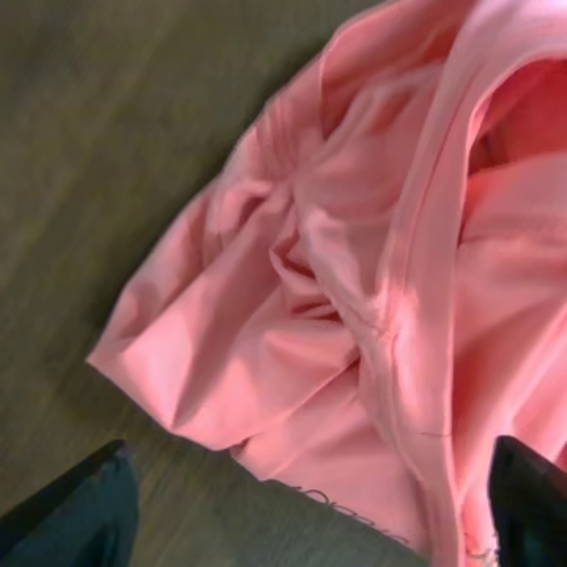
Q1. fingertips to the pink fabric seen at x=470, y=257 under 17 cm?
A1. yes

